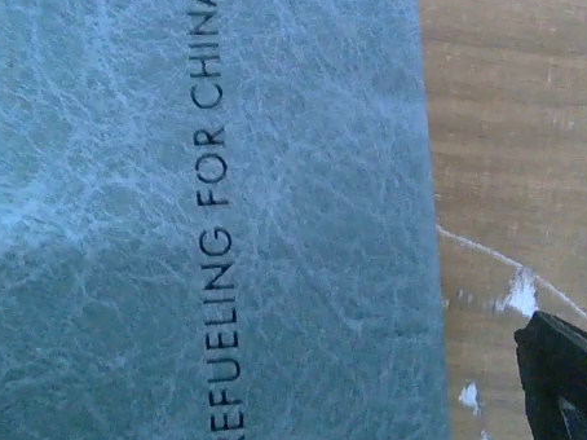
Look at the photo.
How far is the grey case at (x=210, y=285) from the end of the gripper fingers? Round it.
3 centimetres
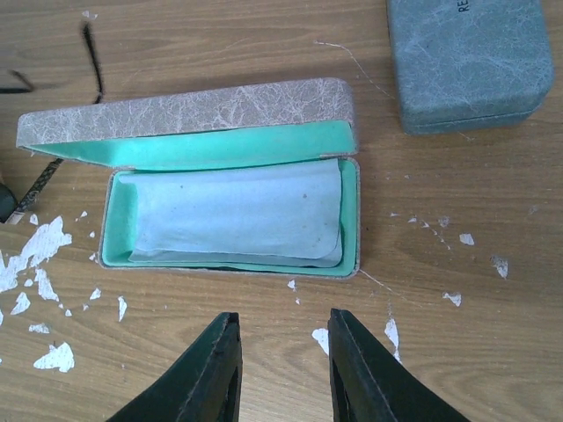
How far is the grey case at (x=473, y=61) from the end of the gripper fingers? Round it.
15 centimetres
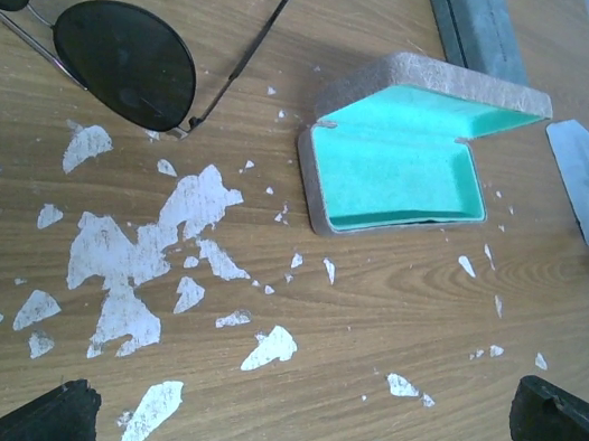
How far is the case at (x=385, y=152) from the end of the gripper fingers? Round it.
24 centimetres
